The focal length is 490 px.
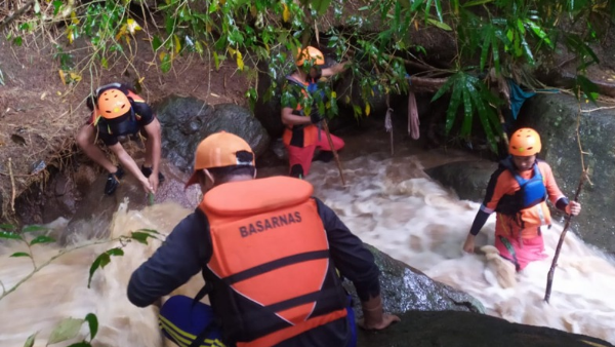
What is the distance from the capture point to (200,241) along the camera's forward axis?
192 cm

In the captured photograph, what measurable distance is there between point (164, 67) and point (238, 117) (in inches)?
92.7

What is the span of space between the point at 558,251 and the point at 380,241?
189cm

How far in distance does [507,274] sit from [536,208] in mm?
637

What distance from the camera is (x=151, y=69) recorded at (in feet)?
20.8

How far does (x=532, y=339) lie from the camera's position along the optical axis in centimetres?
237

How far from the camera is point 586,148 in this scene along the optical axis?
4941 millimetres

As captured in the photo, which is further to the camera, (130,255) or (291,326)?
(130,255)

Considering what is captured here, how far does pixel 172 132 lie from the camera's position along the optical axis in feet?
19.0

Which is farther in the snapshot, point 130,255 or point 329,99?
point 329,99

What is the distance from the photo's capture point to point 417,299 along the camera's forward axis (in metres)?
3.08

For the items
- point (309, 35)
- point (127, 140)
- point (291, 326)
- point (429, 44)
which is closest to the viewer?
point (291, 326)

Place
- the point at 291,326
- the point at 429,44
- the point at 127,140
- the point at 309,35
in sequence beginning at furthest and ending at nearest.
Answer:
1. the point at 429,44
2. the point at 127,140
3. the point at 309,35
4. the point at 291,326

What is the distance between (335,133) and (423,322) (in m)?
5.14

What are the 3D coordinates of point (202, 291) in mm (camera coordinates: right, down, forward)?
(-448, 501, 2094)

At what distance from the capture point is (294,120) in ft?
17.6

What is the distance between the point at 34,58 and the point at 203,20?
3.60m

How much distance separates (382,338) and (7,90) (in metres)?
5.23

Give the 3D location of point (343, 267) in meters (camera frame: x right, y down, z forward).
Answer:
(0.17, 0.44, 2.30)

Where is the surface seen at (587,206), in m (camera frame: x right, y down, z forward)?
(2.78, 0.33, 4.86)

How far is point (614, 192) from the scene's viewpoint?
4.76 meters

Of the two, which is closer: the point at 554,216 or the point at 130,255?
the point at 130,255

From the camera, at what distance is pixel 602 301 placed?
13.2 feet
